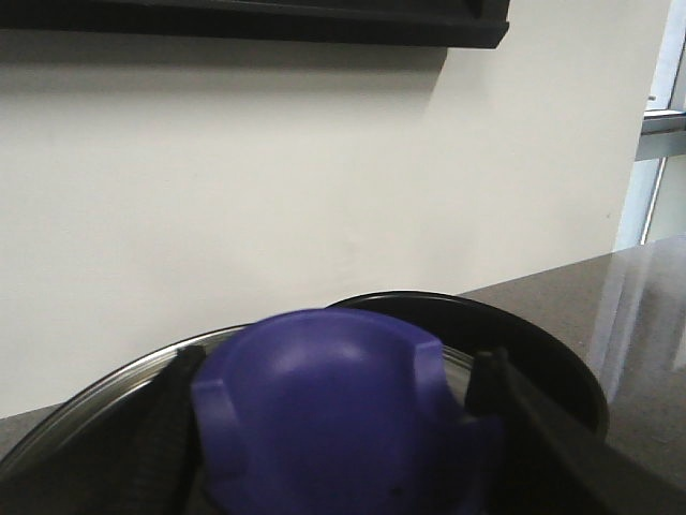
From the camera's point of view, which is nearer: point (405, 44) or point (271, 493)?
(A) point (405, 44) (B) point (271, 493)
(B) point (271, 493)
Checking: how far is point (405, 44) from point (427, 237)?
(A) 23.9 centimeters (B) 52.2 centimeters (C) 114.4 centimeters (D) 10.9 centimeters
(A) 23.9 centimeters
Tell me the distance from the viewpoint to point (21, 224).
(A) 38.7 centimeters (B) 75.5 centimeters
(A) 38.7 centimeters
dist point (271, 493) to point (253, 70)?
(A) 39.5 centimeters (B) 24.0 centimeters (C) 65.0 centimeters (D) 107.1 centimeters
(A) 39.5 centimeters
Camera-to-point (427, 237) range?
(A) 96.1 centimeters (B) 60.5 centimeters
(B) 60.5 centimeters
